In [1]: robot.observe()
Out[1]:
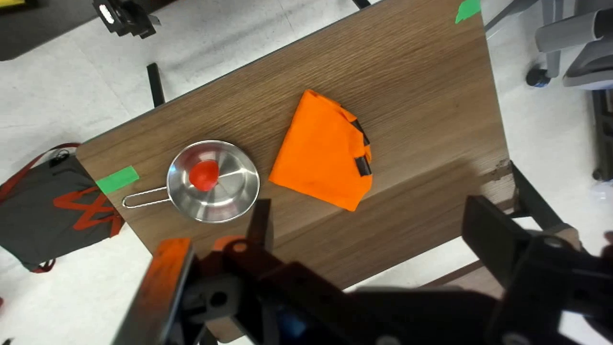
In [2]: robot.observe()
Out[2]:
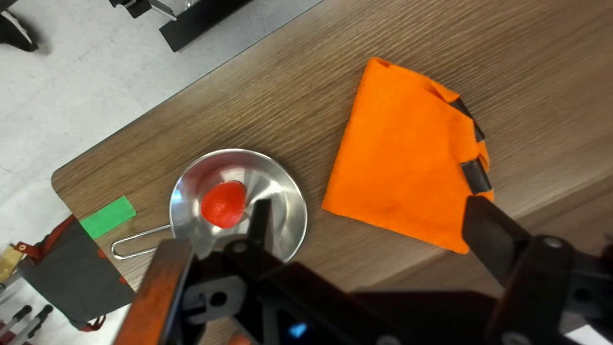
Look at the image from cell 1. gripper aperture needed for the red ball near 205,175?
Approximately 0.04 m.
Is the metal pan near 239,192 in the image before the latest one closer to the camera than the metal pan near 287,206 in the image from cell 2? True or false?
False.
